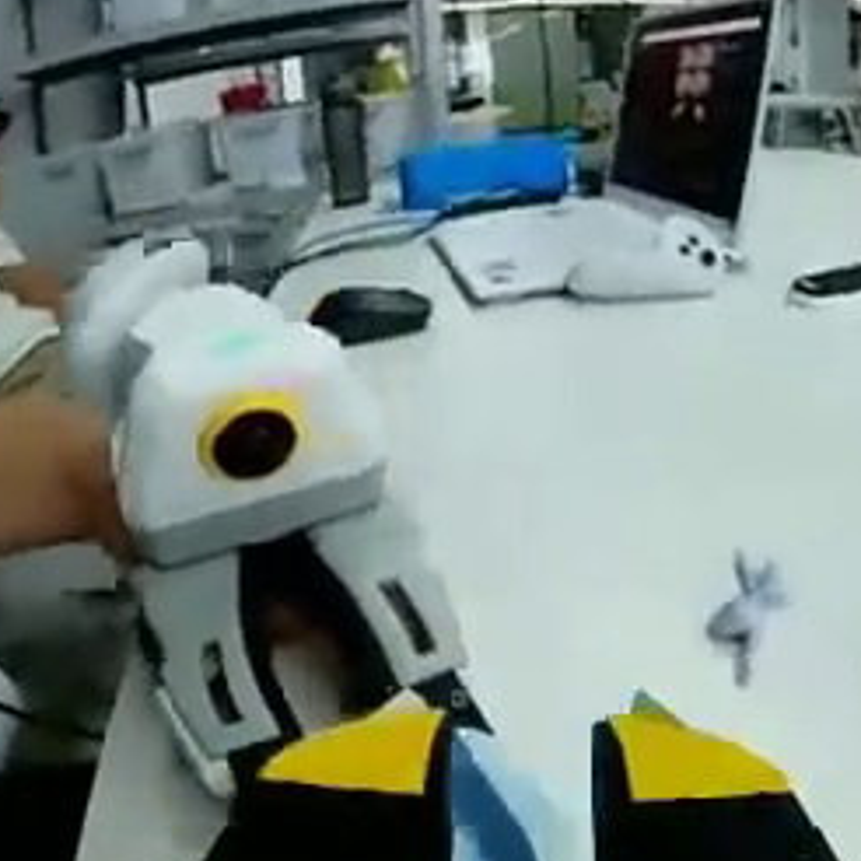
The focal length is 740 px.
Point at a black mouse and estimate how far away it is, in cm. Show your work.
Position in the image: (372, 313)
Edges: (309, 315), (428, 315)
Size in pixels = 428 - 309 = 119 px
Real size ≈ 9.2 cm
Depth = focal length · real size / size in pixels = 740 · 9.2 / 119 = 57.2 cm
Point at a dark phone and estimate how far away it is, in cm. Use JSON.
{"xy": [845, 278], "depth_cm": 57.1}
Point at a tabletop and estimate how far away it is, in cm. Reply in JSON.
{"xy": [600, 428], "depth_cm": 39.2}
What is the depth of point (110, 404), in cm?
18.0
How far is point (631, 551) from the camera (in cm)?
29.0
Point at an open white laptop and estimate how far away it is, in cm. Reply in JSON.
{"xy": [652, 166], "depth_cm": 80.3}
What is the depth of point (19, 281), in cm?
99.1
